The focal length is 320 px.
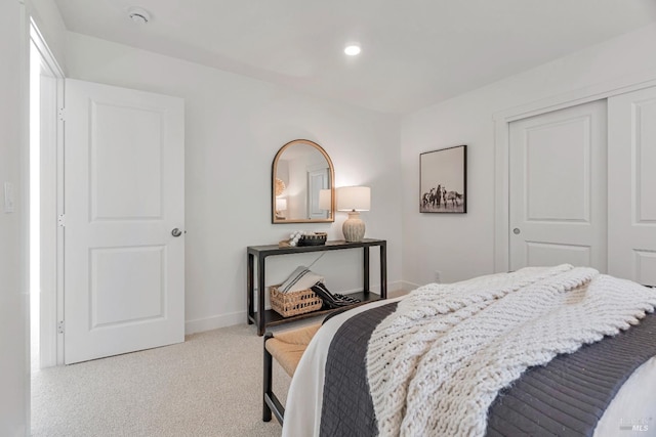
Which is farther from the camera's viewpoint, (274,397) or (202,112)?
(202,112)

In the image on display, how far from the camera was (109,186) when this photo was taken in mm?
2225

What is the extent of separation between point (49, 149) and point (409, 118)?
344 cm

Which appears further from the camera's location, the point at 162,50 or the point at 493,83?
the point at 493,83

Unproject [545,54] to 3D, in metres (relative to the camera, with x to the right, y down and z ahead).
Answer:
(1.71, -1.29, 2.49)

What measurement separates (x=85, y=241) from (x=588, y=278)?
112 inches

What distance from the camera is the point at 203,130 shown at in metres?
2.70

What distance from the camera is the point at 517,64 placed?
2.65 metres

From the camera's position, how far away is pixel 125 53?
7.82 feet

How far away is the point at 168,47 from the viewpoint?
2.40m

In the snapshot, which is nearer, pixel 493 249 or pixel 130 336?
pixel 130 336

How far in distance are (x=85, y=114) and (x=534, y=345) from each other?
108 inches

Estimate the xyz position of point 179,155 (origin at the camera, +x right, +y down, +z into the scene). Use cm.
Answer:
(-115, -49, 246)

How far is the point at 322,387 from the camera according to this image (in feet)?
3.41

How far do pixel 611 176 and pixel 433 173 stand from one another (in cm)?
155

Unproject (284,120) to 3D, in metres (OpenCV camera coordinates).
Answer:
(-0.43, -0.97, 3.11)

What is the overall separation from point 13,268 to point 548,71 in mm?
3673

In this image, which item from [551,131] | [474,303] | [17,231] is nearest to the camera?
[474,303]

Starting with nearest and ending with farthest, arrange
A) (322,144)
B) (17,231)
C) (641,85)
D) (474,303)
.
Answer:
1. (474,303)
2. (17,231)
3. (641,85)
4. (322,144)

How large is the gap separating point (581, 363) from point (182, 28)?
105 inches

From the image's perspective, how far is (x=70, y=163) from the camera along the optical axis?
2109 mm

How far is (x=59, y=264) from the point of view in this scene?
210 cm

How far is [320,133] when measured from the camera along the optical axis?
3350 millimetres
